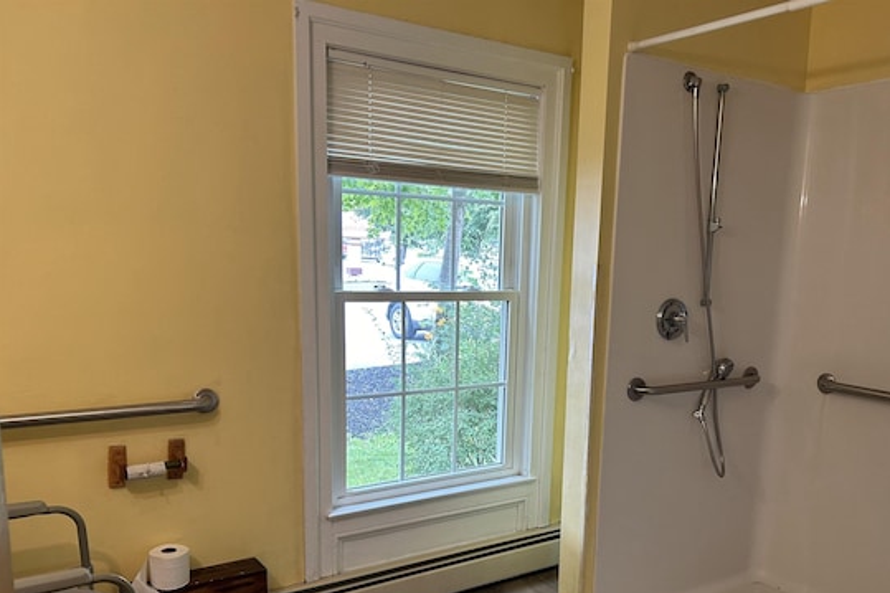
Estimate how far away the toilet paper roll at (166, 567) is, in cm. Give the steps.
Endpoints: (169, 543), (169, 592)
Physical size ≈ 13.6 cm
Apparent size = 592 − 543 = 49 px
Focal length ≈ 780 px
Depth = focal length × physical size ÷ apparent size = 780 × 13.6 ÷ 49 = 216.5 cm
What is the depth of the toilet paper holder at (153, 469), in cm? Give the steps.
Endpoints: (107, 469), (188, 459)
Physical size ≈ 22.8 cm
Apparent size = √((188 − 107)² + (469 − 459)²) = 82 px
Depth = focal length × physical size ÷ apparent size = 780 × 22.8 ÷ 82 = 216.9 cm
